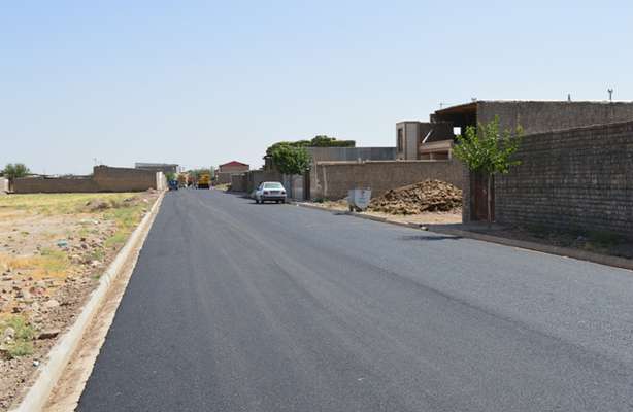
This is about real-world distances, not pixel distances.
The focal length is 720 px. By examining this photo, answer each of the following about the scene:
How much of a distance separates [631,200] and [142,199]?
51.6 metres

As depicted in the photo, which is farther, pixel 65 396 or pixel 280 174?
pixel 280 174

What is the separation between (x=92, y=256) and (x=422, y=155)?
163 ft

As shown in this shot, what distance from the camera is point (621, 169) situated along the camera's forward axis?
56.7 ft

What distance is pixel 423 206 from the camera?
121 feet

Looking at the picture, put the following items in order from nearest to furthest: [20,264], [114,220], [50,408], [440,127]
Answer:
[50,408], [20,264], [114,220], [440,127]

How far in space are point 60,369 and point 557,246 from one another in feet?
42.9

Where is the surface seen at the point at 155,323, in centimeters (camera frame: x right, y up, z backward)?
(-203, -149, -909)

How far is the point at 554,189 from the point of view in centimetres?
2067

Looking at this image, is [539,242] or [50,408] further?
[539,242]

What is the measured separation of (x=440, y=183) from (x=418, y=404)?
118 ft

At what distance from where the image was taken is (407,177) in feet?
159

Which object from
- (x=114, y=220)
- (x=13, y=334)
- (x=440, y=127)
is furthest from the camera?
(x=440, y=127)

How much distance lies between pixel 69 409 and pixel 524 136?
19233mm

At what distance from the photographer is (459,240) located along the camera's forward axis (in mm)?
21016

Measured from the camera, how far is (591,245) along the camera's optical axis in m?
16.6

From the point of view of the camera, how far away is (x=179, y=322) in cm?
906

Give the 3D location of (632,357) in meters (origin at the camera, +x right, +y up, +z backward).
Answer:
(3.01, -1.45, -6.88)

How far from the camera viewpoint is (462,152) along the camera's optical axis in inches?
953

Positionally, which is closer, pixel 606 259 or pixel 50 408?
pixel 50 408

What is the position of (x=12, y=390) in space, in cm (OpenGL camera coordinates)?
(-258, -157, -613)

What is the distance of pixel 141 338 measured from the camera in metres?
8.32

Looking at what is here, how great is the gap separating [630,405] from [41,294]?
1008 cm
